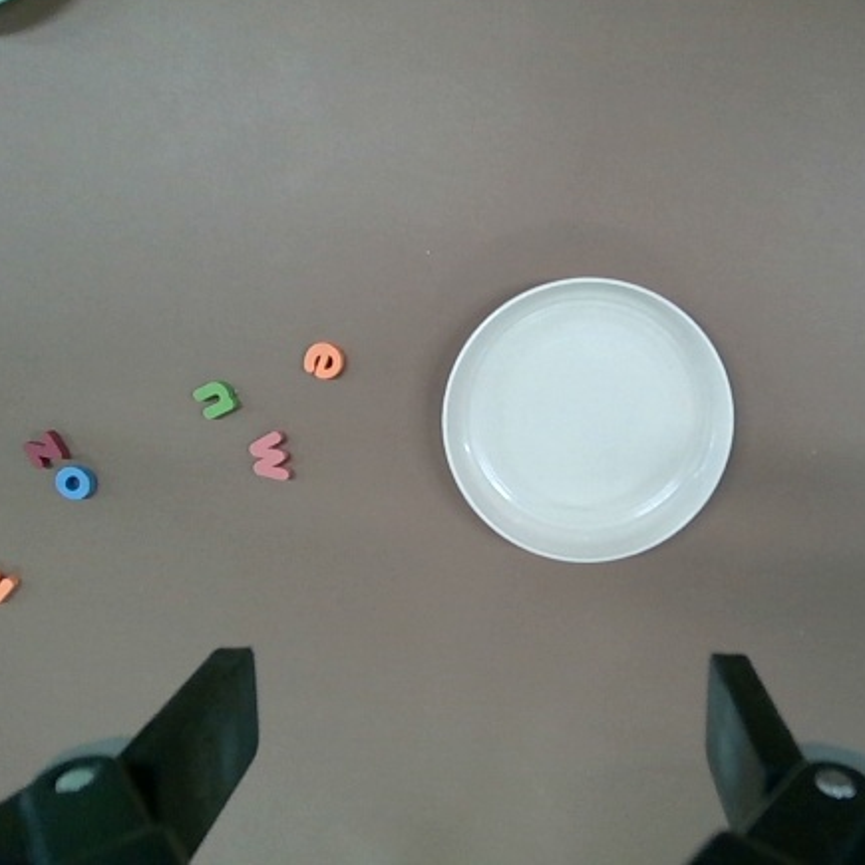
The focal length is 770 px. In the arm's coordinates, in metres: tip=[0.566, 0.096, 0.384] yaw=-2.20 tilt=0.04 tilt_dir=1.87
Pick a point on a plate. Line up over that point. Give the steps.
Plate: at (589, 402)
Going straight down, the gripper lands at: (532, 395)
Error right in the image ≈ 0.041 m
Error up in the image ≈ -0.006 m
Image right, in the arm's axes = (cos(yaw), sin(yaw)) = (cos(-2.20), sin(-2.20)) = (-0.589, -0.808)
Image up, in the arm's axes = (-sin(yaw), cos(yaw)) = (0.808, -0.589)
Move = error right × image right + error up × image up = 0.041 × (-0.589, -0.808) + (-0.006) × (0.808, -0.589) = (-0.029, -0.030) m
New position = tip + move = (0.566, 0.096) + (-0.029, -0.030) = (0.537, 0.066) m
Distance to move = √((-0.029)² + (-0.030)²) = 0.042 m
Lined up before the move (within 0.02 m)? 0.042 ≥ 0.02, so no
